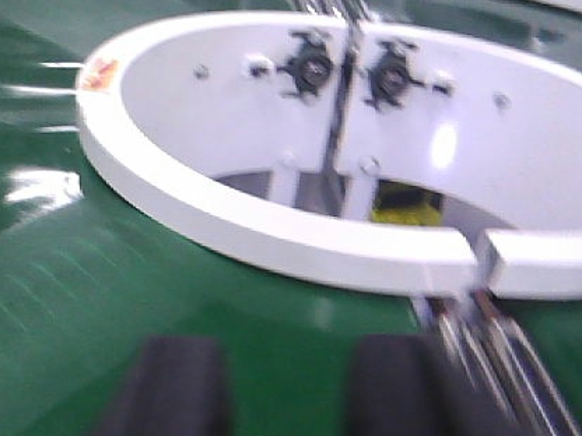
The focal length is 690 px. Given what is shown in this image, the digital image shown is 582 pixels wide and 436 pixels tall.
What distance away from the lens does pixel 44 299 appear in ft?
1.49

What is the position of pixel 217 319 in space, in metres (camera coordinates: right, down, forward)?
(-0.049, 0.068, 0.462)

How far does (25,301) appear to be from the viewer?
1.479 feet

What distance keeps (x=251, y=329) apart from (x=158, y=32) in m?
0.46

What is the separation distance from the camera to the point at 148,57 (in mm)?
757

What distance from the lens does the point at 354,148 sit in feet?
3.35

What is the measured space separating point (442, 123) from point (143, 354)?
0.91 metres

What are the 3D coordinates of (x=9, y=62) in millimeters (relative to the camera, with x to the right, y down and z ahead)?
(-310, -172, 762)

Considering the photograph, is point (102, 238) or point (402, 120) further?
point (402, 120)

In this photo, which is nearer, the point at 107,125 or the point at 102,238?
the point at 102,238

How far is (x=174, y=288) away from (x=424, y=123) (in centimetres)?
60.2

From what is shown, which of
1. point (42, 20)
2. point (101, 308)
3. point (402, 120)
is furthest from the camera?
point (402, 120)

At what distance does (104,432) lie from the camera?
0.316 ft

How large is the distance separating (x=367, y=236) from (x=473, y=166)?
0.53 metres

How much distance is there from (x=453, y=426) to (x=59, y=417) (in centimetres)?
33.0

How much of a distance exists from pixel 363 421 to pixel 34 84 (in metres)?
0.70

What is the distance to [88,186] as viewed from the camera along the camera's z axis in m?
0.57

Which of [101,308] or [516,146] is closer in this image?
[101,308]

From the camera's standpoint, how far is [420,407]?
10.4cm

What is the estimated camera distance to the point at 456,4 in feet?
4.15

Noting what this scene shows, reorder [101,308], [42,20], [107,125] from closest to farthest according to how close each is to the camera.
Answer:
1. [101,308]
2. [107,125]
3. [42,20]

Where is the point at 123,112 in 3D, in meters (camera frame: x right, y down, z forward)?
(-0.147, -0.093, 0.607)

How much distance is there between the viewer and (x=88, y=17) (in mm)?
923
